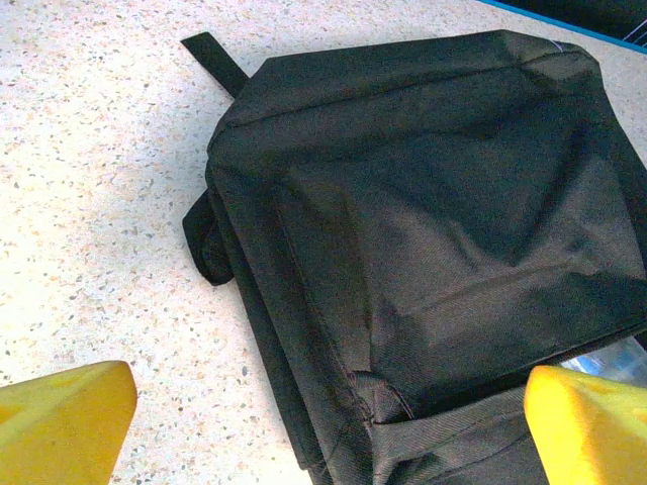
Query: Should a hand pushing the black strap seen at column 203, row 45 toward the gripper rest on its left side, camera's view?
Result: Yes
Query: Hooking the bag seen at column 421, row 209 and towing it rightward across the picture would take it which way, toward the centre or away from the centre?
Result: Away from the centre
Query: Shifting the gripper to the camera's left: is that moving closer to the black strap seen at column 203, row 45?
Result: Yes
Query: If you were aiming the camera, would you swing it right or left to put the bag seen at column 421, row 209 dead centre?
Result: Right
